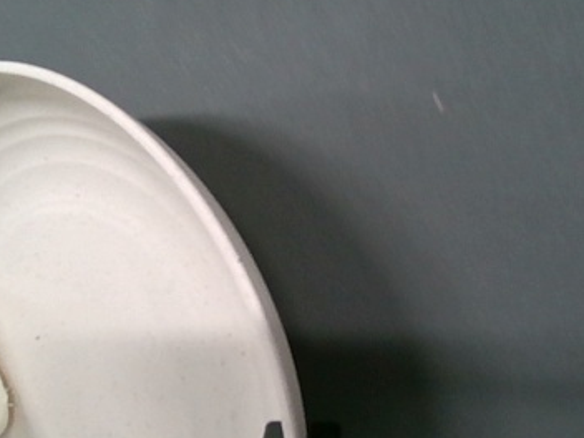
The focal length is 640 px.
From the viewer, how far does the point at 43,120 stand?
17.9cm

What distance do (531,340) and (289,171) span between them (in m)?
0.079

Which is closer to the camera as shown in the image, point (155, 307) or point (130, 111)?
point (155, 307)

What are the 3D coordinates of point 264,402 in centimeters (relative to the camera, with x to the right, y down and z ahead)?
(-0.7, 4.6, 15.9)

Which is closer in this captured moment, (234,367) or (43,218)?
(234,367)

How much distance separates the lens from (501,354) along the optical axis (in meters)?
0.156

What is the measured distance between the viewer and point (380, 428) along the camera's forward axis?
0.172 meters

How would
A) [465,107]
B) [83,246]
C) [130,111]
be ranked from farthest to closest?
[130,111] → [83,246] → [465,107]

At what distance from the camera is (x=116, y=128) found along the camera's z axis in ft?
0.551

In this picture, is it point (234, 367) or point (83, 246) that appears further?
point (83, 246)

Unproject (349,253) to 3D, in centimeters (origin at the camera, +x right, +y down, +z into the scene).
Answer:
(1.6, 0.9, 17.5)

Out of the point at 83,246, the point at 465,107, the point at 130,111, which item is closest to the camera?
the point at 465,107

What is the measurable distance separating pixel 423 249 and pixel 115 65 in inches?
4.58

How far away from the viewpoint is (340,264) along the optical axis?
17.6cm

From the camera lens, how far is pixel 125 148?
170 millimetres

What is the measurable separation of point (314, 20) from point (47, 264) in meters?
0.105

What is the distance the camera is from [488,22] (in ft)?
0.508

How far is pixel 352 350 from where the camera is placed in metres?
0.175

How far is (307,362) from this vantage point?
18.2 cm

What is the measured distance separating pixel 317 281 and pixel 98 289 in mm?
63

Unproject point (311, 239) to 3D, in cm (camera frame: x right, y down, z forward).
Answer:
(0.6, 0.6, 18.0)

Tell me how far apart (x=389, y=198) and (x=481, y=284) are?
0.033 metres

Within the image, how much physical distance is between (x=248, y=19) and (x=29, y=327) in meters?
0.115
